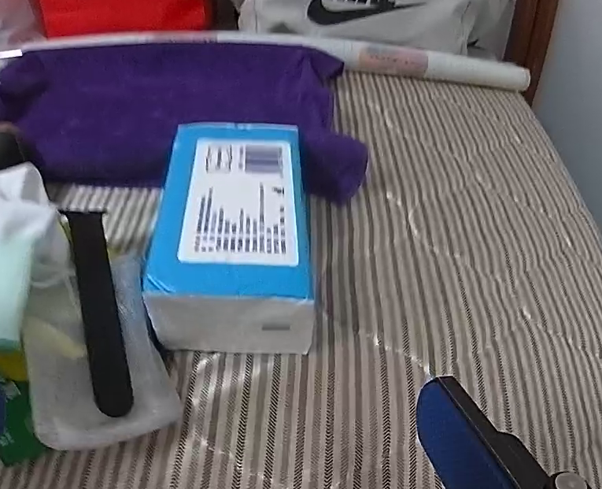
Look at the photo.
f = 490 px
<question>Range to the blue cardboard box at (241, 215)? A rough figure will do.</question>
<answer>about 11 inches</answer>
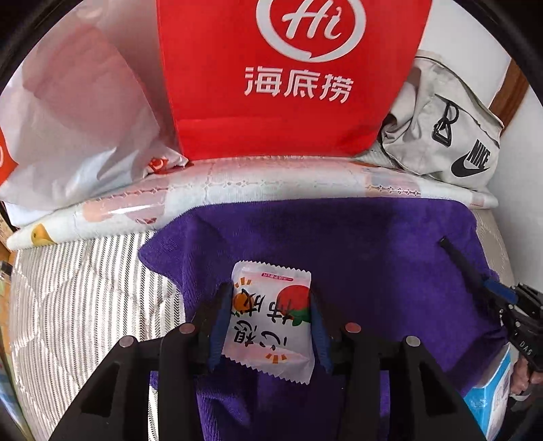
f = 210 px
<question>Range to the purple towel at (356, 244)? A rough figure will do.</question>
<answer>about 7 inches</answer>
